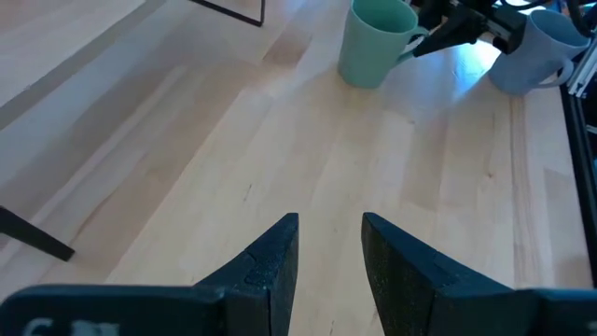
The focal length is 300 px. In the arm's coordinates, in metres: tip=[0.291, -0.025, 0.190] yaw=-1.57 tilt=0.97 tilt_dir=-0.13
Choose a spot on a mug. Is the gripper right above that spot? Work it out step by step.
Mug: pixel (378, 59)
Where the gripper would land: (271, 316)
Error right in the image ≈ 0.115 m
Error up in the image ≈ 0.299 m
Image right, in the arm's axes = (cos(yaw), sin(yaw)) = (cos(-1.57), sin(-1.57)) = (0.001, -1.000)
Image up, in the arm's axes = (-sin(yaw), cos(yaw)) = (1.000, 0.001)
Move = error right * image right + error up * image up = 0.115 * (0.001, -1.000) + 0.299 * (1.000, 0.001) = (0.299, -0.115) m
Target = tip + move = (0.291, -0.025) + (0.299, -0.115) = (0.590, -0.140) m
Distance to move = sqrt(0.299^2 + (-0.115)^2) = 0.320 m
Lined up (within 0.02 m)? 0.320 >= 0.02, so no
